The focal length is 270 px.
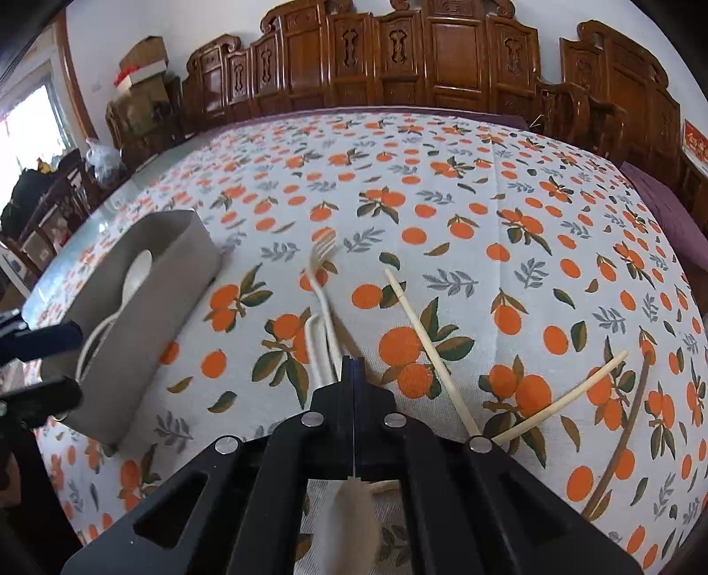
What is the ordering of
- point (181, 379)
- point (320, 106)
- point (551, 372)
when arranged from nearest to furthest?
point (551, 372) → point (181, 379) → point (320, 106)

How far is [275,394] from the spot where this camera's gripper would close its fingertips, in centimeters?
5.3

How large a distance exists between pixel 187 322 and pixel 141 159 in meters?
1.876

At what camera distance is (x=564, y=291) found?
6.31 inches

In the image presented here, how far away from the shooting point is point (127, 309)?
13.6 cm

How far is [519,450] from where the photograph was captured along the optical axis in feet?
0.348

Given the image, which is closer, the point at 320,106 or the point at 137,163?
the point at 320,106

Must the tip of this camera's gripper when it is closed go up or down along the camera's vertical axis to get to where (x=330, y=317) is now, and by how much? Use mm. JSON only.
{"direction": "up", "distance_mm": 24}

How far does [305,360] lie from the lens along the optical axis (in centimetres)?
15.9

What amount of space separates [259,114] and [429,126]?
1267 millimetres

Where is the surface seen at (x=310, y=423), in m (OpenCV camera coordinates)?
(-0.013, 0.039, 0.078)

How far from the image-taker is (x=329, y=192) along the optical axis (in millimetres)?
278

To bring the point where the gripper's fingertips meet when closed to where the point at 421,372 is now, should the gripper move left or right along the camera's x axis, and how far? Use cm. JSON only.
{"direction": "right", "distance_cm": 3.7}

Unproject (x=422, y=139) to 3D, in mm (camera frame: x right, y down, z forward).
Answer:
(106, -241, 355)

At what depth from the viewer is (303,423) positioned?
77 mm

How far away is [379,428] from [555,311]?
0.154 metres

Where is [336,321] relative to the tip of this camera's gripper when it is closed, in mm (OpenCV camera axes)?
(-12, -22, 45)

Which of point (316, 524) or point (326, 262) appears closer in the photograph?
point (316, 524)

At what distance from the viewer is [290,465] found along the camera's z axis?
0.201 feet

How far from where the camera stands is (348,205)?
256 mm

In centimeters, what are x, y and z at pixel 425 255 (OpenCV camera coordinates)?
(5.5, -3.3, 20.0)

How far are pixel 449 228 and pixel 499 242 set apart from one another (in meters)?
0.044

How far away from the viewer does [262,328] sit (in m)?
0.178

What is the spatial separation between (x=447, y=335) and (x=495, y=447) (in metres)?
0.094

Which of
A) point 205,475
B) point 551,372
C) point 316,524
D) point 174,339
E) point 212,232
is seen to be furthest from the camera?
point 212,232

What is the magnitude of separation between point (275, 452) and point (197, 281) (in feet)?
0.590

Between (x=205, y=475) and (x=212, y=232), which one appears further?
(x=212, y=232)
